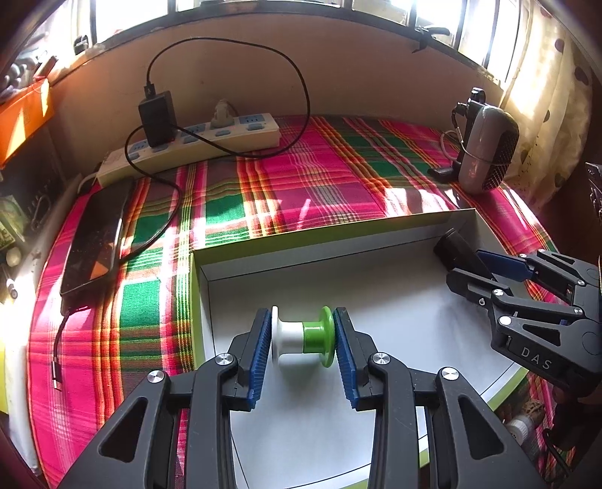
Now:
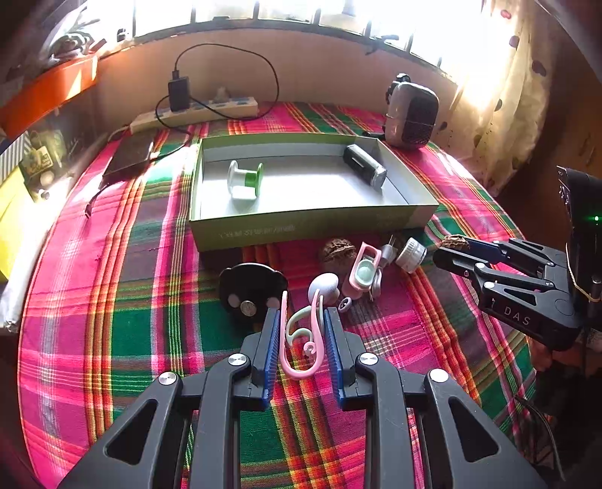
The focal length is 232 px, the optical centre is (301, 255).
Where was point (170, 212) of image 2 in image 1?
hidden
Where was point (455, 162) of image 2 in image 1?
[520, 201]
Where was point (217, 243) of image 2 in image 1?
out of view
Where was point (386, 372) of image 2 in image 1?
on the gripper
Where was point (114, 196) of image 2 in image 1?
[83, 341]
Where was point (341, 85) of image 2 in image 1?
[382, 92]
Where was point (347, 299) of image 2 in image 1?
out of view
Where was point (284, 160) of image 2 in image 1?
[350, 267]
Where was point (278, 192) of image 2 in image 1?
hidden
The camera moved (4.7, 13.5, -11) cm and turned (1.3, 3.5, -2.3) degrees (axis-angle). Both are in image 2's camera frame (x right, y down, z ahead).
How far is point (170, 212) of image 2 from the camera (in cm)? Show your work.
Match in image 1: hidden, so can't triangulate
Depth ≈ 20.4 cm
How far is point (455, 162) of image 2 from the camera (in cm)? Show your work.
Match in image 1: (520, 201)
Lens distortion: too large to triangulate
Depth ≈ 42.4 cm
